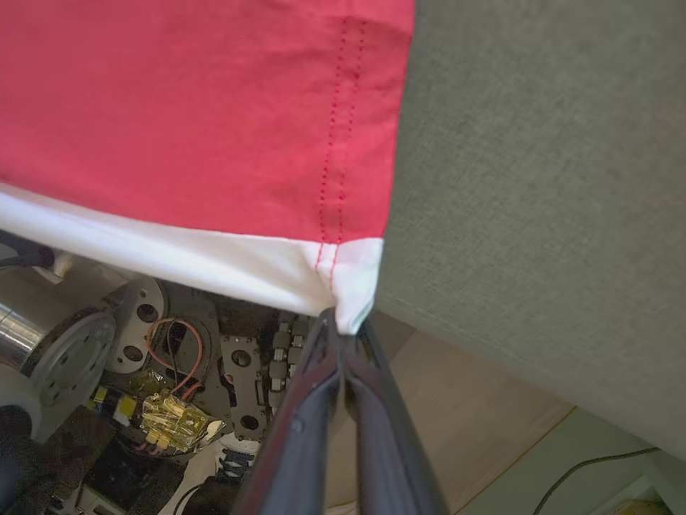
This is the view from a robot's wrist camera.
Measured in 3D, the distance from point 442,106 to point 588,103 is 4.9cm.
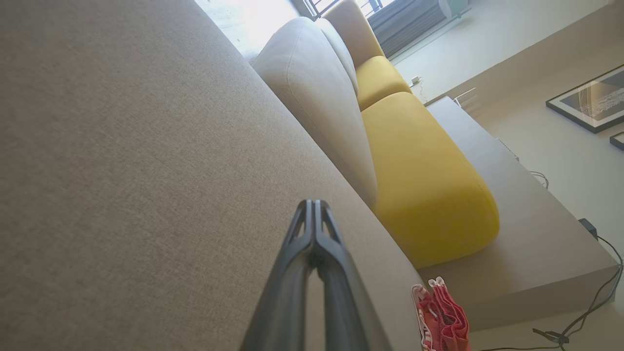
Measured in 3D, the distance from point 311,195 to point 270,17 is 190.7cm.
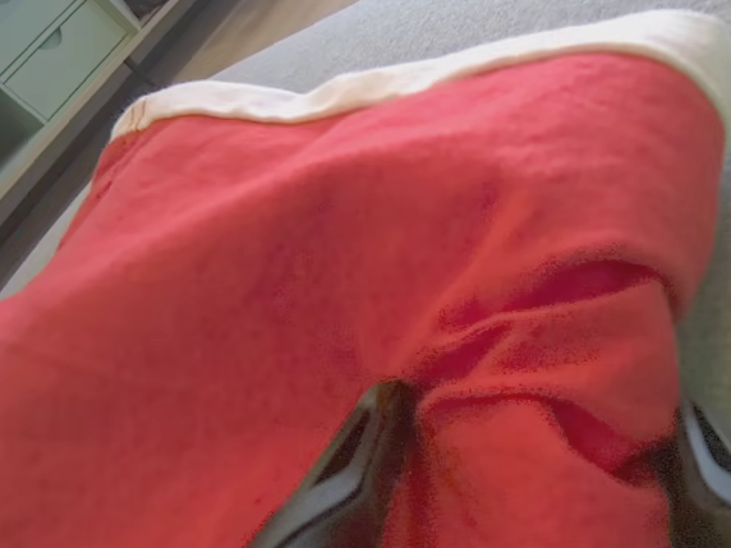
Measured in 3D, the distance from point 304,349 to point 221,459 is 2.2cm.
